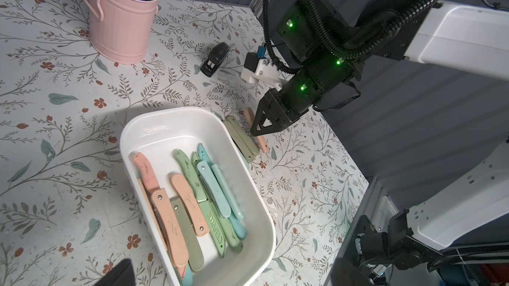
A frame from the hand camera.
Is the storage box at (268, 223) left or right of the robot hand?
right
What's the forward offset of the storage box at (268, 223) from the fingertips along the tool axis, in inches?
6.7
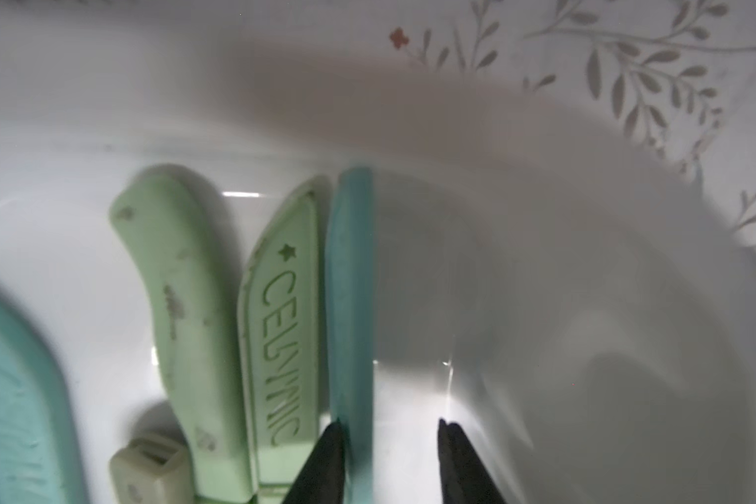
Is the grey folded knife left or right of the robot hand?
left
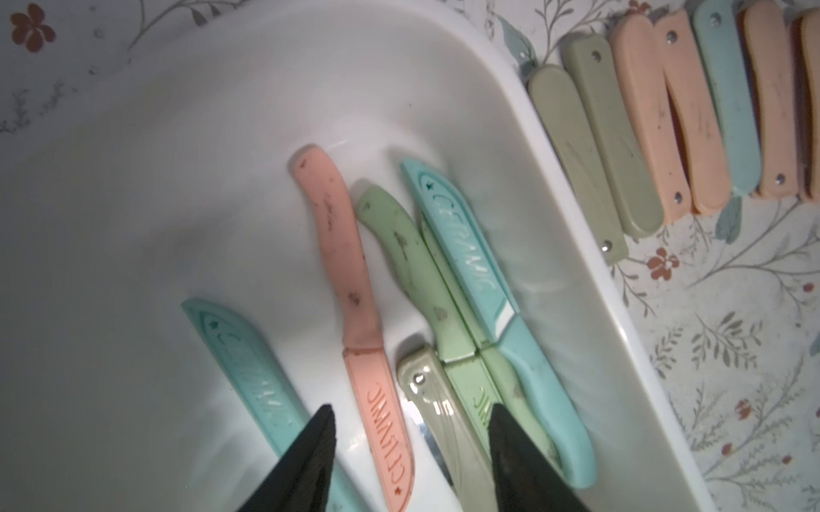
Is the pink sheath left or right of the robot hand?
left
